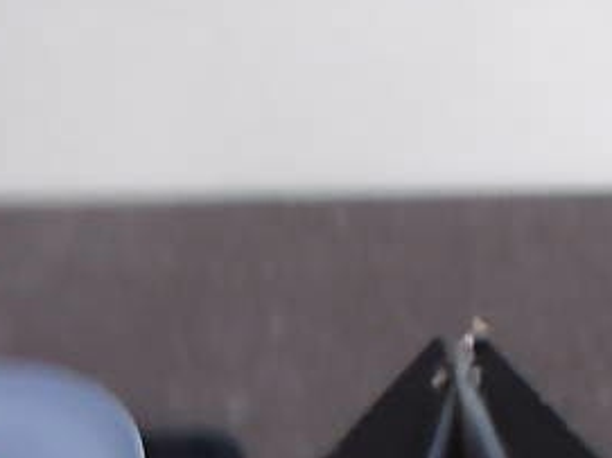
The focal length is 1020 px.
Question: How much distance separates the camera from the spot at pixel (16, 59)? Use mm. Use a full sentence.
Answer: The spot at pixel (16, 59) is at a depth of 793 mm.

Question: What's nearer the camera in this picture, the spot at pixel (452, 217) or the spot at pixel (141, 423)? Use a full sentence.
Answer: Looking at the spot at pixel (452, 217) and the spot at pixel (141, 423), the camera sits closer to the spot at pixel (141, 423).

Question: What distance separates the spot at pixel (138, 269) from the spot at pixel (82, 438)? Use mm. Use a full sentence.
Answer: From the spot at pixel (138, 269) to the spot at pixel (82, 438) it is 211 mm.

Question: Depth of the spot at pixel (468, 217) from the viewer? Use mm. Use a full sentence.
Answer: Relative to the camera, the spot at pixel (468, 217) sits at a depth of 789 mm.

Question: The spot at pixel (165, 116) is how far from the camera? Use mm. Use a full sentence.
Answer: The camera's distance to the spot at pixel (165, 116) comes out to 808 mm.

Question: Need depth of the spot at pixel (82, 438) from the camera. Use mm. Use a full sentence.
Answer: In this image, the depth of the spot at pixel (82, 438) is roughly 535 mm.

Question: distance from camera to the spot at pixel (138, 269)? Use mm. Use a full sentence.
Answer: Along the camera's viewing axis, the spot at pixel (138, 269) is 732 mm out.

